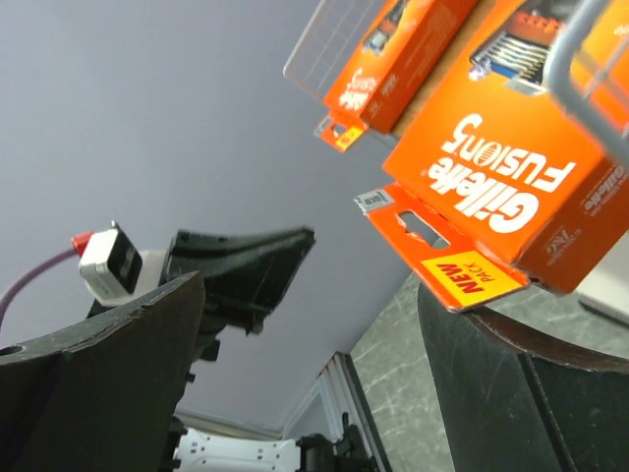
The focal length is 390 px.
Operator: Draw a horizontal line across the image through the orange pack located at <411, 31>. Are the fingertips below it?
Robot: yes
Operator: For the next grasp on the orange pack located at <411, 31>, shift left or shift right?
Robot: right
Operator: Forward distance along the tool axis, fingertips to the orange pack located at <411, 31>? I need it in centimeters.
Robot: 17
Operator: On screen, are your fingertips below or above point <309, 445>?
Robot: above
